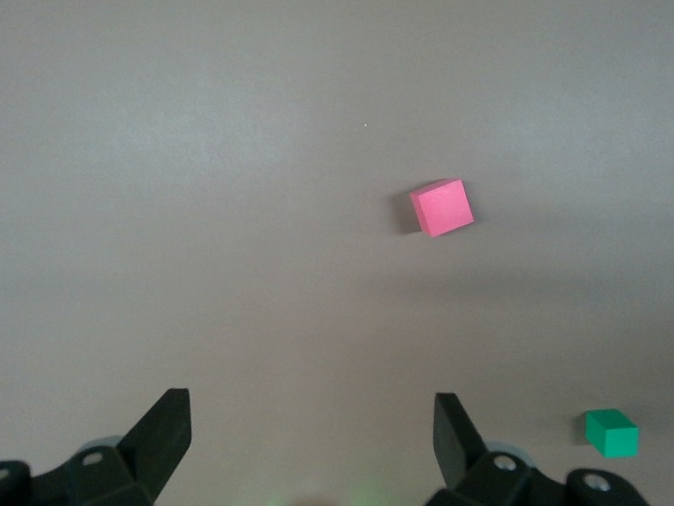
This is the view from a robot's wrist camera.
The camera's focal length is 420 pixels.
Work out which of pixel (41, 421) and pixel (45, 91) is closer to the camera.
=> pixel (45, 91)
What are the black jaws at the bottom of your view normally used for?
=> They are normally used for gripping and picking up objects.
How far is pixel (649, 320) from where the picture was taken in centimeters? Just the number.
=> 63.4
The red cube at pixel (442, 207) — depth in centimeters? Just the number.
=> 54.2
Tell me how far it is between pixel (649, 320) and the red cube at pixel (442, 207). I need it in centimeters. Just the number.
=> 39.5
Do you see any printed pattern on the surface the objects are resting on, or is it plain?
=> The surface is plain grey with no printed pattern.
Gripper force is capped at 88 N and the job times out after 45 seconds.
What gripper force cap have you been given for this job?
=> The gripper force is capped at 88 N.
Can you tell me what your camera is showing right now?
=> My camera shows a pink cube and a green block on a plain grey surface, with two black gripper fingers at the bottom of the view.
